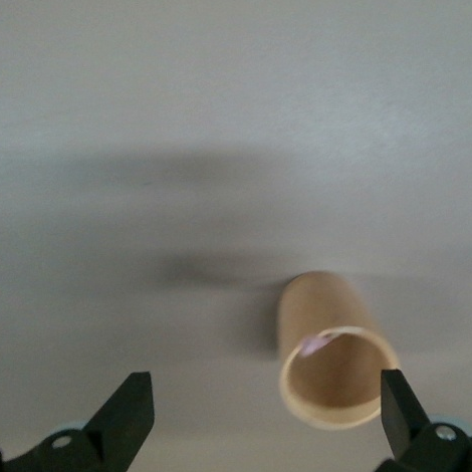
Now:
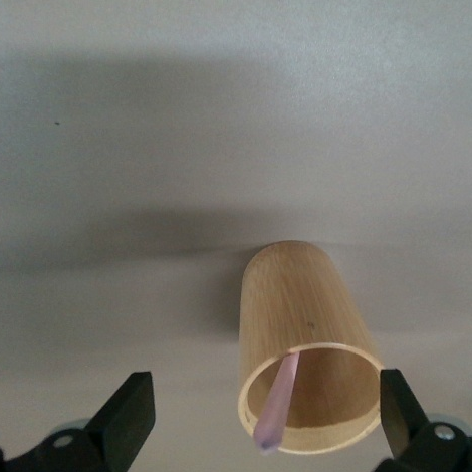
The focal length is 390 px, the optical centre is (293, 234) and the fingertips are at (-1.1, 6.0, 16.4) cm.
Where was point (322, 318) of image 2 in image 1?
[342, 317]
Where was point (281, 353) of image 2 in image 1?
[311, 337]
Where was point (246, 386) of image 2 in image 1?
[286, 365]
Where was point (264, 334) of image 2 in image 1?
[298, 330]
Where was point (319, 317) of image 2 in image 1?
[340, 316]
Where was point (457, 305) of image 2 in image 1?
[465, 329]
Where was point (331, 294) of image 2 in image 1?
[350, 303]
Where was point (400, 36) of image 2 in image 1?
[394, 114]
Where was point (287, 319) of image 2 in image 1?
[315, 318]
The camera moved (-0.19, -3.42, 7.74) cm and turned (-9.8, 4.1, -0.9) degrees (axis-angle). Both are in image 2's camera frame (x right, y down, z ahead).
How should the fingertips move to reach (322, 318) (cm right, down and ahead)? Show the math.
Match in image 1: (342, 317)
Lens distortion: small
Without the rotation = (342, 317) rotated by (9.8, -4.1, 0.9) degrees = (312, 249)
Shift in y = 249 − 318 = -69 px
Pixels from centre = 249 − 234 = 15 px
Depth = (focal length × move down − pixels from centre × move ahead) ÷ shift = (390 × (-3.42) − 15 × 7.74) ÷ (-69) = (-1333.8 − 116.1) ÷ (-69) = -1449.9 ÷ (-69) = 21.0 cm
Right of the camera = (x − centre x) × depth ÷ focal length = (322 − 293) × 21.0 ÷ 390 = 1.6 cm
Down from the camera = (y − centre y) × depth ÷ focal length = (318 − 234) × 21.0 ÷ 390 = 4.5 cm
Offset = (right, down, depth) − fingertips = (1.6, 4.5, 21.0) − (-1.1, 6.0, 16.4) = (2.7, -1.5, 4.6) cm
Would the fingertips close on that exact spot? no
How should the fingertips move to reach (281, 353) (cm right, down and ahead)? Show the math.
Match in image 1: (311, 337)
Lens distortion: small
Without the rotation = (311, 337) rotated by (9.8, -4.1, 0.9) degrees = (282, 268)
Shift in y = 268 − 353 = -85 px
Pixels from centre = 268 − 234 = 34 px
Depth = (focal length × move down − pixels from centre × move ahead) ÷ shift = (390 × (-3.42) − 34 × 7.74) ÷ (-85) = (-1333.8 − 263.16) ÷ (-85) = -1596.96 ÷ (-85) = 18.8 cm
Right of the camera = (x − centre x) × depth ÷ focal length = (281 − 293) × 18.8 ÷ 390 = -0.6 cm
Down from the camera = (y − centre y) × depth ÷ focal length = (353 − 234) × 18.8 ÷ 390 = 5.7 cm
Offset = (right, down, depth) − fingertips = (-0.6, 5.7, 18.8) − (-1.1, 6.0, 16.4) = (0.5, -0.3, 2.4) cm
Would the fingertips close on that exact spot? no
